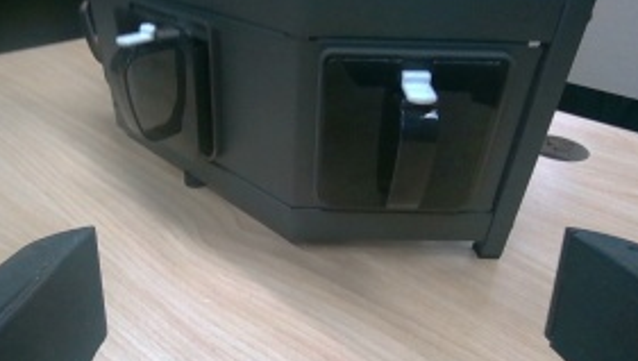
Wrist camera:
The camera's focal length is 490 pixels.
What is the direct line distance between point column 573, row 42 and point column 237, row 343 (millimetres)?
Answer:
around 211mm
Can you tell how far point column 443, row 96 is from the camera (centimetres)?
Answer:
around 24.6cm
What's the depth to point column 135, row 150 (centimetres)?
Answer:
around 40.5cm
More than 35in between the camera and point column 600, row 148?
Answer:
nope
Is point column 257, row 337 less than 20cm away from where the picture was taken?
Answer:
nope
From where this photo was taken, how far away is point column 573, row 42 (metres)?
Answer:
around 0.238m
